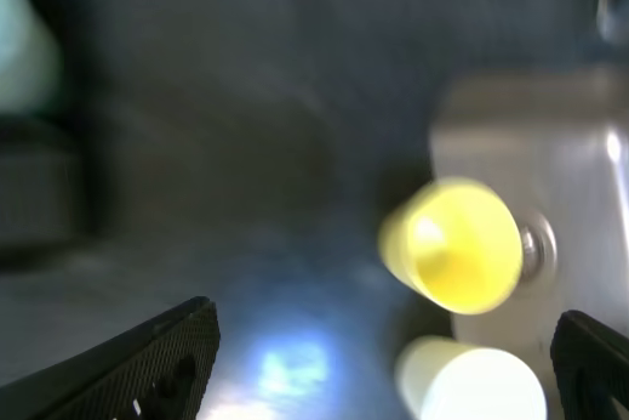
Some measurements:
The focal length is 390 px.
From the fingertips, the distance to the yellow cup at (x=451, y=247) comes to 0.20 metres.
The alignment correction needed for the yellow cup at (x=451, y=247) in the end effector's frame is 0.05 metres to the right and 0.08 metres down.
